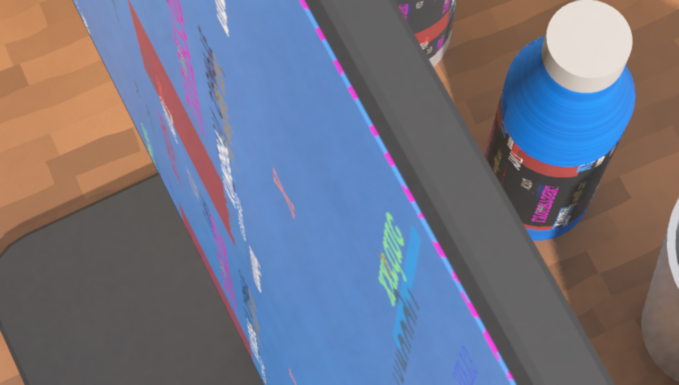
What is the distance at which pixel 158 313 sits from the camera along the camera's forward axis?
0.67 metres

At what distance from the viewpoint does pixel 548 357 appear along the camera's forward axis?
0.576 ft

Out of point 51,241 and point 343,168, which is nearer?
point 343,168

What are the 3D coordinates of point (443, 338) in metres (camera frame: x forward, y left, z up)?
(0.209, -0.014, -0.019)

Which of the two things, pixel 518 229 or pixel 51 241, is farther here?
pixel 51 241

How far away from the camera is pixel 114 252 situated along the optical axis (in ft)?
2.24

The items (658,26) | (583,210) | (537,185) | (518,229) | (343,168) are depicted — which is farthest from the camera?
(658,26)

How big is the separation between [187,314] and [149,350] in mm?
22

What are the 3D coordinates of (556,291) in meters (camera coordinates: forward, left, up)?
(0.178, -0.024, -0.011)

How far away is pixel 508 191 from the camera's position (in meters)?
0.66

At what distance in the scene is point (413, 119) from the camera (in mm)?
185

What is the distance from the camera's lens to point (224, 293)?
535 mm

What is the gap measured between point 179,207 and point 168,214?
0.14 m

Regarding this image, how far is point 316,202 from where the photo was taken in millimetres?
259

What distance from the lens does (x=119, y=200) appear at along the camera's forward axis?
69.1cm

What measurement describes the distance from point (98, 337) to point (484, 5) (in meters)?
0.23

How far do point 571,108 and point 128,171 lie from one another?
218mm

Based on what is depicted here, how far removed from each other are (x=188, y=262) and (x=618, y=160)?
0.638 ft

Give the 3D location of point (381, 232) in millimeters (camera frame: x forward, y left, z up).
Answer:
(217, -6, -5)

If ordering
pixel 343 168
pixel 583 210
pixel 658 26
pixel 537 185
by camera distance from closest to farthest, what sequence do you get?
pixel 343 168, pixel 537 185, pixel 583 210, pixel 658 26

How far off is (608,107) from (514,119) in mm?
37

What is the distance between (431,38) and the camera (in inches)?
27.12
